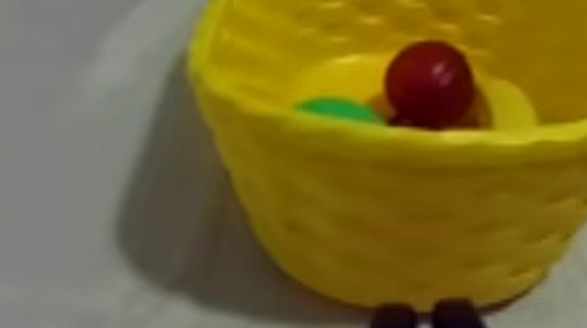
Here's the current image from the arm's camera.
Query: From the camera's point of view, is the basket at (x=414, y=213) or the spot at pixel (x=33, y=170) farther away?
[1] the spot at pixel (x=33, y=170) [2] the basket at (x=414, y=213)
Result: 1
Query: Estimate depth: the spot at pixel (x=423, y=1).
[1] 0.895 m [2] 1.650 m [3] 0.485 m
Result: 3
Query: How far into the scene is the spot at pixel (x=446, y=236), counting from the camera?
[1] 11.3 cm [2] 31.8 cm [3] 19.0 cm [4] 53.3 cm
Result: 2
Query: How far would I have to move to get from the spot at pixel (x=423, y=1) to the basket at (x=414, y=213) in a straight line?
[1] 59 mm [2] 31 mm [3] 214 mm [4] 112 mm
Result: 3
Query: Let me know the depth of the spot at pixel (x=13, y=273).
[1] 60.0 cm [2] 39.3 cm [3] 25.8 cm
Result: 2
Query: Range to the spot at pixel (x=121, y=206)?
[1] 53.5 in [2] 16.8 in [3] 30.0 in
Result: 2
